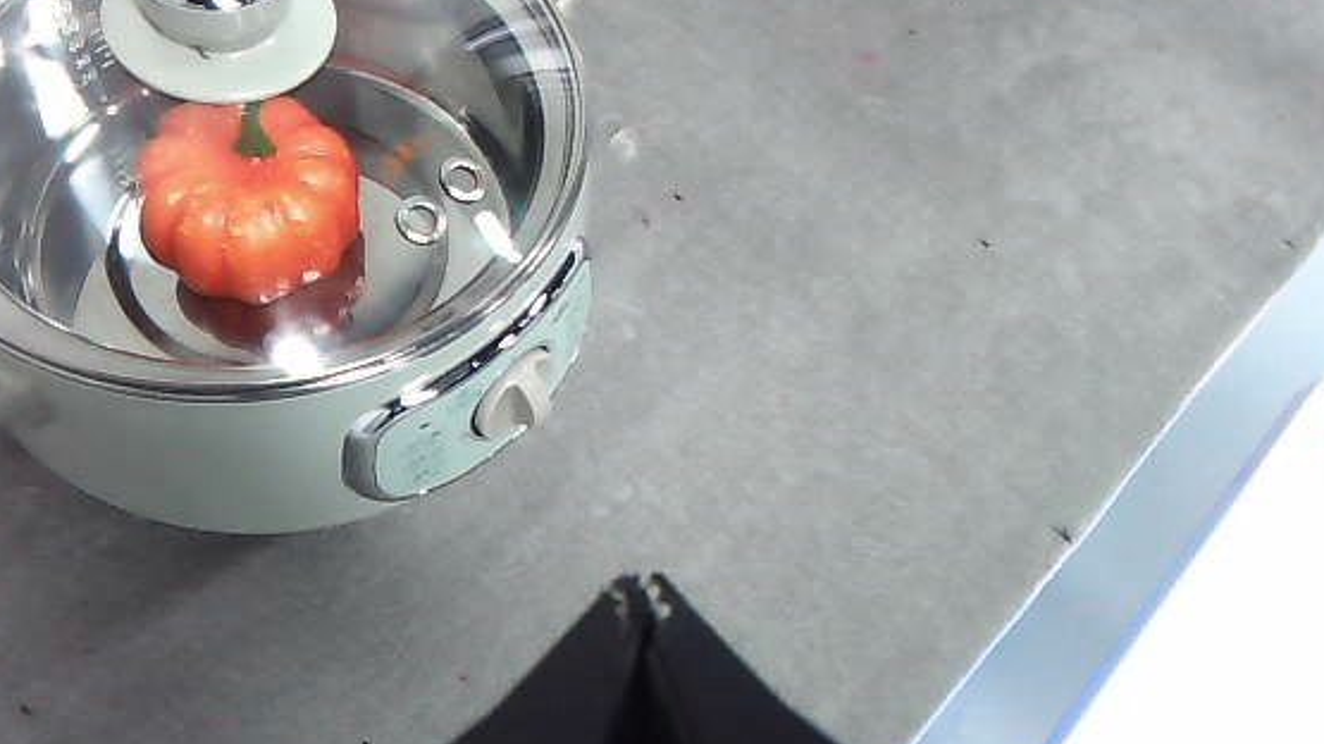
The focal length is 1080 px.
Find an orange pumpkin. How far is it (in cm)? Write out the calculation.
Position in the image: (246, 201)
Endpoints: (139, 210), (357, 194)
Apparent size = √((357 − 139)² + (210 − 194)²) = 219 px
Actual size ≈ 7.7 cm
Depth = focal length × actual size / apparent size = 1080 × 7.7 / 219 = 38.0 cm
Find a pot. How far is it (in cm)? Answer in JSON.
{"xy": [289, 404], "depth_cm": 33.8}
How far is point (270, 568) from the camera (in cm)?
44.2
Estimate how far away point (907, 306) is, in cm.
54.5
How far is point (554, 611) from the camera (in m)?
0.45
